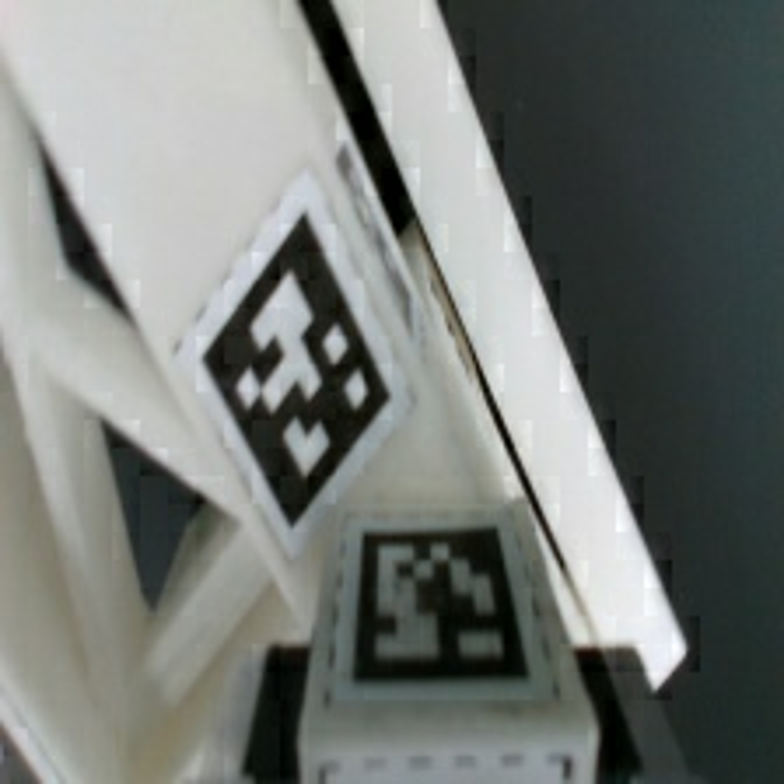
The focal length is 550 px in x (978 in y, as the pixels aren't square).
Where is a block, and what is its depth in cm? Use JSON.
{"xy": [442, 652], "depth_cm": 6.4}
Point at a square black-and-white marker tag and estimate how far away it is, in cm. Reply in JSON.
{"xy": [292, 362], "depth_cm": 8.1}
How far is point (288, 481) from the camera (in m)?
0.085
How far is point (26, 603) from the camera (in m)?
0.095
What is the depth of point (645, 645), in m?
0.172
